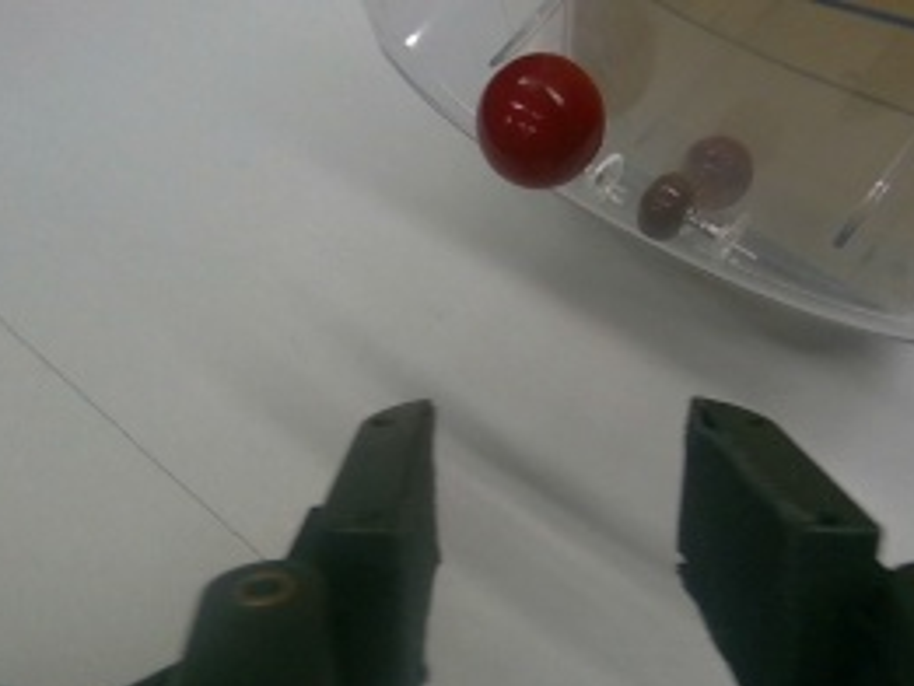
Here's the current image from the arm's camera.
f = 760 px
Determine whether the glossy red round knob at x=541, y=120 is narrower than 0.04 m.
yes
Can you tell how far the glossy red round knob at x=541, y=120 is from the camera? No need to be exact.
Roughly 0.10 m from the viewpoint.
